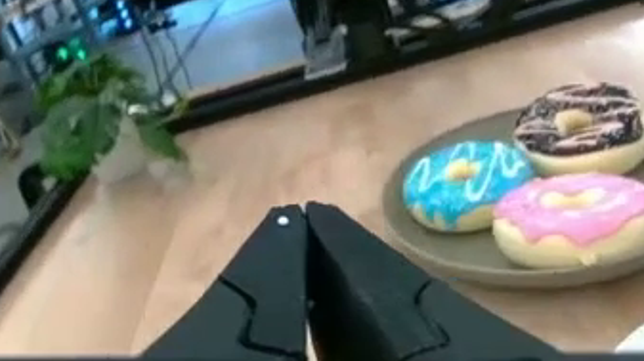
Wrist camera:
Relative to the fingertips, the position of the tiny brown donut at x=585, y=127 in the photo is higher.
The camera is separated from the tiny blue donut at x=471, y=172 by 15.9 in.
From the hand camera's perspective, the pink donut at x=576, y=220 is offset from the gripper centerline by 4.1 in down.
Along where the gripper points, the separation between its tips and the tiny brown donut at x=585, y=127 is 10.9 in.
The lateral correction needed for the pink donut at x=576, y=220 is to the right.
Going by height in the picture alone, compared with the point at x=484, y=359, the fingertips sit higher.
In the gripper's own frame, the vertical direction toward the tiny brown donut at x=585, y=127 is down.
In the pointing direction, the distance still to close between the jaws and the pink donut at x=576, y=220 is 7.1 in.
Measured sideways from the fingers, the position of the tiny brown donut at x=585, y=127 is 8.4 in right.
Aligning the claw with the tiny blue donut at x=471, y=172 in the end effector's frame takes 5.5 in right and 4.8 in down.
